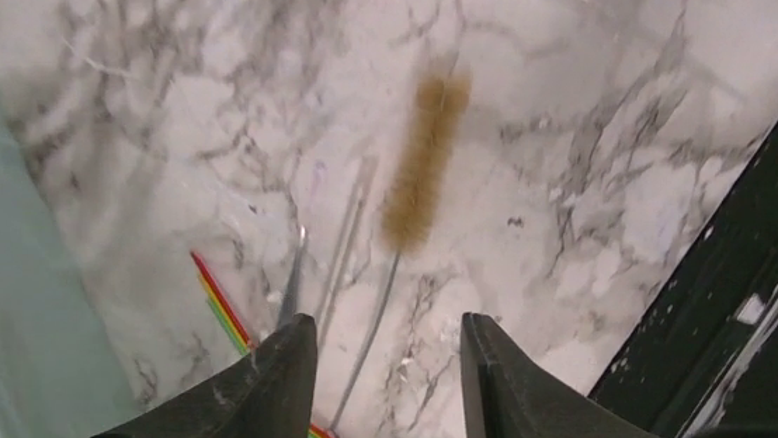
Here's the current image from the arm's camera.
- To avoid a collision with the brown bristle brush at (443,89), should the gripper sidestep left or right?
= left
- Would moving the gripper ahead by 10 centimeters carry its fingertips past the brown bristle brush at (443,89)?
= No
